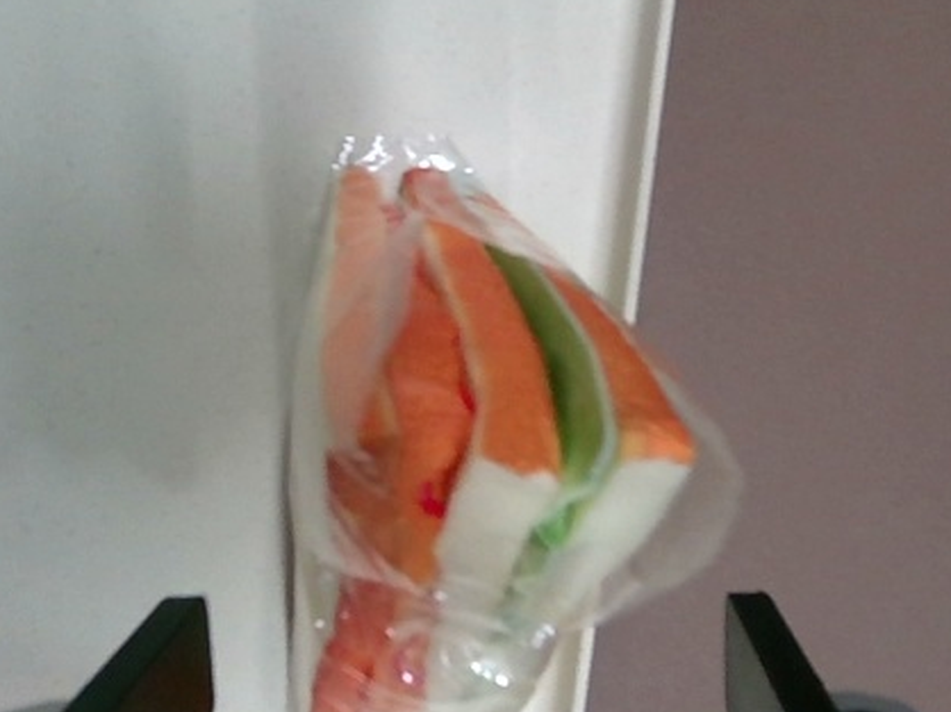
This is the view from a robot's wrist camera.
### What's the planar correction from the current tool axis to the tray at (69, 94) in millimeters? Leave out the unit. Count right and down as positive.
(-95, -94)

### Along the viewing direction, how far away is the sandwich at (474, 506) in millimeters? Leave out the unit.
125

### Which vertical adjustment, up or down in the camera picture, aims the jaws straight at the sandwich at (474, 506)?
up

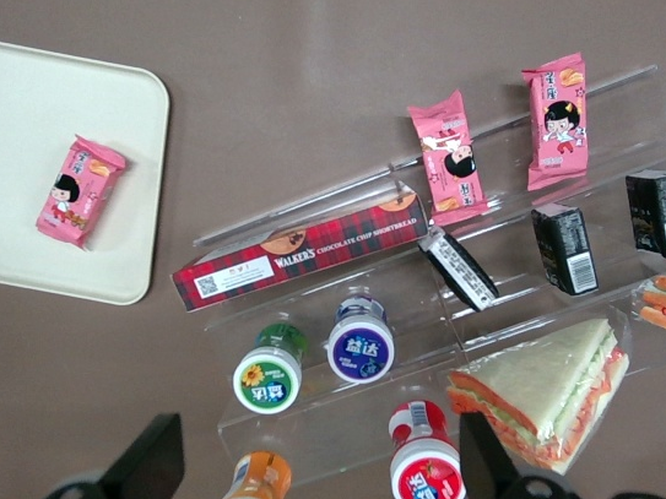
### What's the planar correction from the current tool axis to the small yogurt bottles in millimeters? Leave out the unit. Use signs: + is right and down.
(58, 124)

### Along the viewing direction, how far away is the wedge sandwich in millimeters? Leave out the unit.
324

